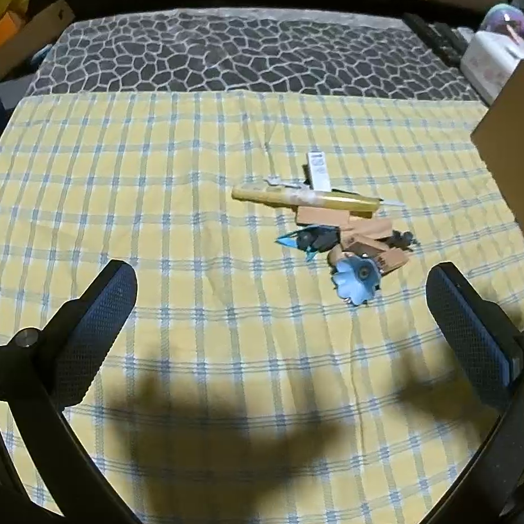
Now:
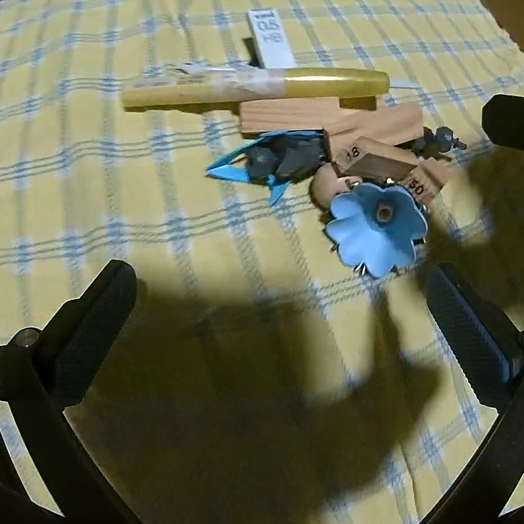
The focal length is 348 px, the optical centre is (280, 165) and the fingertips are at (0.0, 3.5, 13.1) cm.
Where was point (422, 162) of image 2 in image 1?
[390, 250]
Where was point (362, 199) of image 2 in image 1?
[353, 264]
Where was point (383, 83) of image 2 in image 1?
[376, 205]
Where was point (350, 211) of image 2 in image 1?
[346, 269]
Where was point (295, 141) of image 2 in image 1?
[323, 231]
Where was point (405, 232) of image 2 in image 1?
[372, 283]
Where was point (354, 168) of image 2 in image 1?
[350, 248]
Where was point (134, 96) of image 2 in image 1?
[240, 193]
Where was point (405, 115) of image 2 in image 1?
[383, 224]
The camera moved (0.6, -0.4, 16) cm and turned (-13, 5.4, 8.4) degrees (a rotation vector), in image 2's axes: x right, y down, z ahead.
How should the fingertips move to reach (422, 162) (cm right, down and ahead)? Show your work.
In image 1: (390, 250)
Lens distortion: small
Corrected for the turn = (390, 250) rotated by (13, -5.4, -8.4) degrees = (358, 155)
Disparity in x = 358 - 422 = -64 px
Pixels from centre = 358 - 280 = 78 px
Depth = (focal length * move right - pixels from centre * move ahead) / disparity = (348 * 0.6 - 78 * 16) / (-64) = (208.8 - 1248) / (-64) = -1039.2 / (-64) = 16.2 cm
Right of the camera ~ 7.0 cm
Down from the camera ~ -0.1 cm
From the fingertips = (right, down, depth) - fingertips = (7.0, -0.1, 16.2) - (0.0, 3.5, 13.1) = (7.0, -3.6, 3.1) cm
Between the fingers? no
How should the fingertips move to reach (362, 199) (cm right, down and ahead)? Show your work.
In image 1: (353, 264)
Lens distortion: too large to triangulate
Depth by eye ~ 15.1 cm
Right of the camera = (x - centre x) * depth / focal length = (362 - 280) * 15.1 / 348 = 3.6 cm
Down from the camera = (y - centre y) * depth / focal length = (199 - 165) * 15.1 / 348 = 1.5 cm
From the fingertips = (right, down, depth) - fingertips = (3.6, 1.5, 15.1) - (0.0, 3.5, 13.1) = (3.6, -2.0, 2.0) cm
Between the fingers? no
